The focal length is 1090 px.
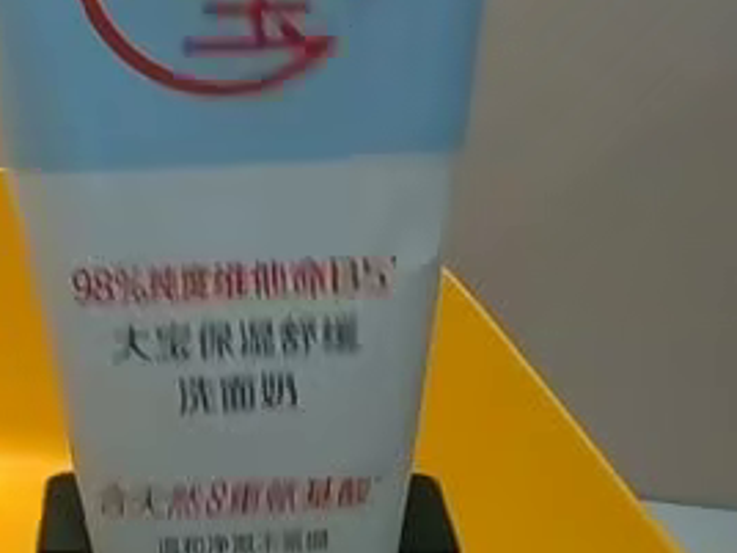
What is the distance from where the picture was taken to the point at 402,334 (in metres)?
0.138

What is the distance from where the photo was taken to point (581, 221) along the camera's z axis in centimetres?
45.3

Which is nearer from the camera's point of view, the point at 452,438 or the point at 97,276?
the point at 97,276

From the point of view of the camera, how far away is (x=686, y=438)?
50.9 centimetres

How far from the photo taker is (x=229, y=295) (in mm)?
130

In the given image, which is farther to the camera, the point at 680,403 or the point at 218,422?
the point at 680,403

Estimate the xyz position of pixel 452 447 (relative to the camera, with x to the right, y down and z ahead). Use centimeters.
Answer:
(2.6, 5.5, 35.9)

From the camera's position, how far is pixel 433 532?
16.0cm

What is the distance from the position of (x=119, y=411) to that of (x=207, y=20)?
0.173 feet

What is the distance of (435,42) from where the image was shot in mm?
117

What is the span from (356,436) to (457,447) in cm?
21.8

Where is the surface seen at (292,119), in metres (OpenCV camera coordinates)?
(-0.008, -0.017, 0.118)

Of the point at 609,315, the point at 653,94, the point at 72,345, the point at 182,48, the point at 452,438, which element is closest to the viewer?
the point at 182,48

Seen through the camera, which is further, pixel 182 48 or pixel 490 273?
pixel 490 273

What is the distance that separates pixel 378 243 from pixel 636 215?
344 mm

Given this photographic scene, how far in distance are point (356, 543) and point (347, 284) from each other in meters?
0.039

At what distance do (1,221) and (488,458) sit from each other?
0.185m

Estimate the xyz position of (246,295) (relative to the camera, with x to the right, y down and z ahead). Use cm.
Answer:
(-1.5, 0.2, 13.0)

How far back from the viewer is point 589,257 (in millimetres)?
461

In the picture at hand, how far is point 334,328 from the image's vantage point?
135 mm

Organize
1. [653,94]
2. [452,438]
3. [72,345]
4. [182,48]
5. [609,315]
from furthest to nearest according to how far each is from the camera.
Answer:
[609,315], [653,94], [452,438], [72,345], [182,48]

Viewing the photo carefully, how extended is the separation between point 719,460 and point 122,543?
1.384ft

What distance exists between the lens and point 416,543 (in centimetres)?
15.8
